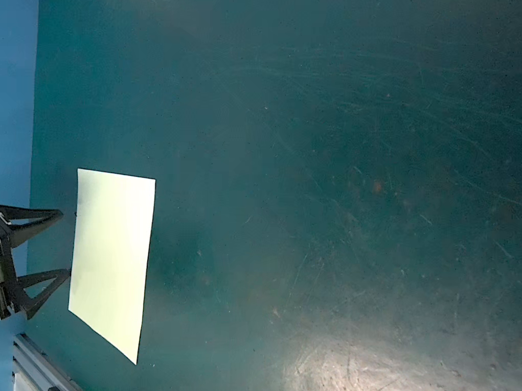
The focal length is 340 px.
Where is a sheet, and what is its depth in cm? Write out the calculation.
Location: (111, 258)
Edges: (101, 336), (117, 174)
Span in pixels = √((117 − 101)² + (336 − 174)²) = 163 px
True span ≈ 19.7 cm
Distance = focal length × true span / span in pixels = 340 × 19.7 / 163 = 41.1 cm
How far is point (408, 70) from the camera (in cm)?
19.9
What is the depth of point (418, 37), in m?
0.195
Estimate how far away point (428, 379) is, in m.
0.192
